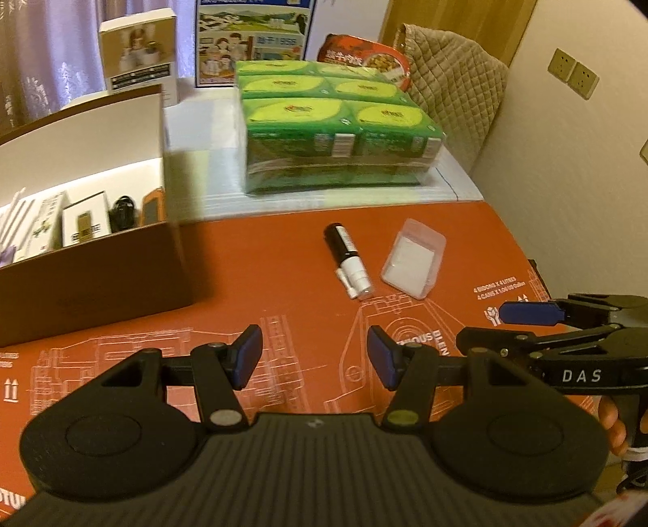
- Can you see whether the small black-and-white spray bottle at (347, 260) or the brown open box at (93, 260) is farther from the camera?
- The small black-and-white spray bottle
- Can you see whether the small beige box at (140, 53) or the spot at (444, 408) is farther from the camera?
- The small beige box at (140, 53)
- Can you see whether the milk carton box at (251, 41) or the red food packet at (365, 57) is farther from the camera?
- The red food packet
